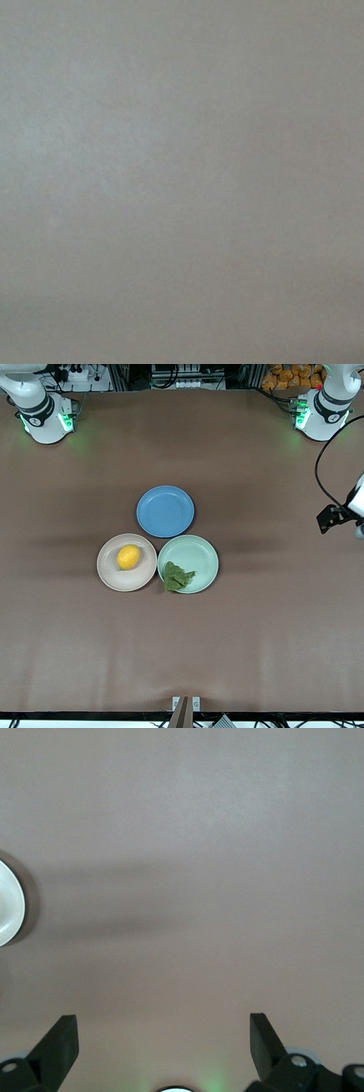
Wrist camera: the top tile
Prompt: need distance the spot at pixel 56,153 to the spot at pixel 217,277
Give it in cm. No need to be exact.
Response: Around 16 cm.

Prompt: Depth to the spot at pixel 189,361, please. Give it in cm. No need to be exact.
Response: Estimated at 46 cm.

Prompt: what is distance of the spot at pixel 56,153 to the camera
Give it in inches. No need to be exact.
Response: Roughly 19 in from the viewpoint.

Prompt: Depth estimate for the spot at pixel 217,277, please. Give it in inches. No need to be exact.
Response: Approximately 18 in.

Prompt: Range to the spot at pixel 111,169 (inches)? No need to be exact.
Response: About 19 in from the camera.

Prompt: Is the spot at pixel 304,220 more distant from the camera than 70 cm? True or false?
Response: false

